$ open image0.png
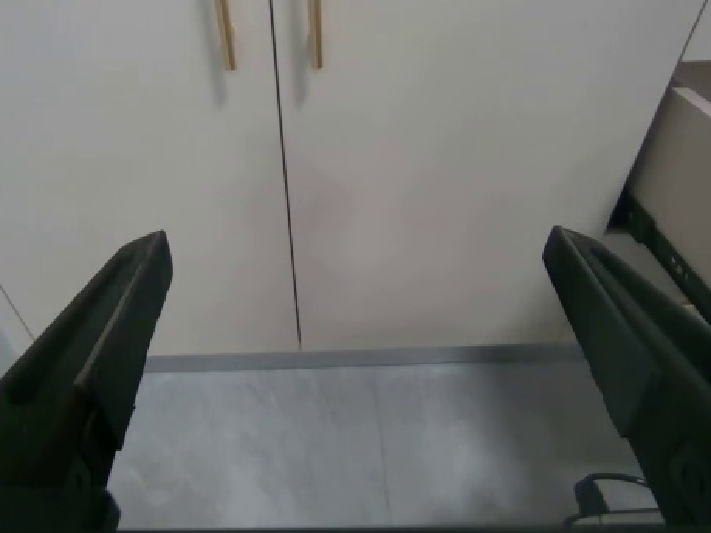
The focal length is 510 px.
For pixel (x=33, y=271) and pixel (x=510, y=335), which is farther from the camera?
pixel (x=510, y=335)
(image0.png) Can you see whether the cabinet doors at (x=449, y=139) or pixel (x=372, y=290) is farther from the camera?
pixel (x=372, y=290)
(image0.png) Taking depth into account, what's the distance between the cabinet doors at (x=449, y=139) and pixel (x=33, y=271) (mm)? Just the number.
568
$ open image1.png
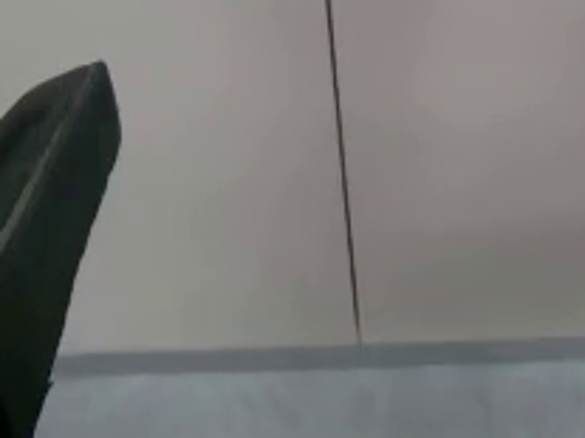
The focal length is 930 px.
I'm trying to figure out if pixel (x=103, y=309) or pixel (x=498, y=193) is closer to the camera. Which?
pixel (x=498, y=193)
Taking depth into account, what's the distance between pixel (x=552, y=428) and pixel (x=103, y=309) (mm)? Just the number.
459
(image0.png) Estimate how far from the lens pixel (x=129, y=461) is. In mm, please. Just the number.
778
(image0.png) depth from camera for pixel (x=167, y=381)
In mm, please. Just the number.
884
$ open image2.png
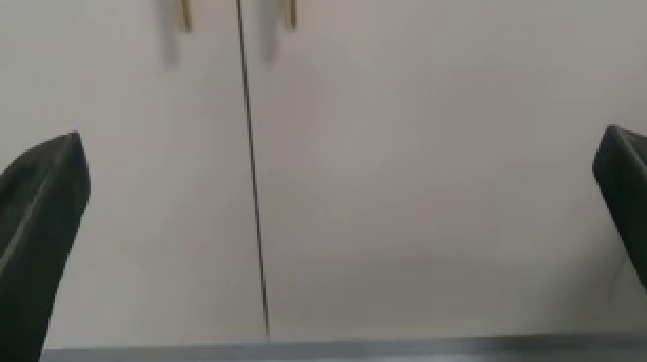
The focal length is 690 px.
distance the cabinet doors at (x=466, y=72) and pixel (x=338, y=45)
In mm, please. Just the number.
119
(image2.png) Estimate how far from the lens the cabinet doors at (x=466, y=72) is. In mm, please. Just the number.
608
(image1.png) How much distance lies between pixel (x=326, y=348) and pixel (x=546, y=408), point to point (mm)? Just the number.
237
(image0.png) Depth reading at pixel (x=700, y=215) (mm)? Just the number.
536
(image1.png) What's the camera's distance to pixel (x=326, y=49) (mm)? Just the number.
627
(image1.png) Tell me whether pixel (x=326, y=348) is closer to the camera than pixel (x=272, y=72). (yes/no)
no
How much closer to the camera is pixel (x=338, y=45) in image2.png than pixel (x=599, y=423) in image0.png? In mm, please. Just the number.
266
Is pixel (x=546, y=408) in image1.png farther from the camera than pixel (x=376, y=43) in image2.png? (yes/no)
yes
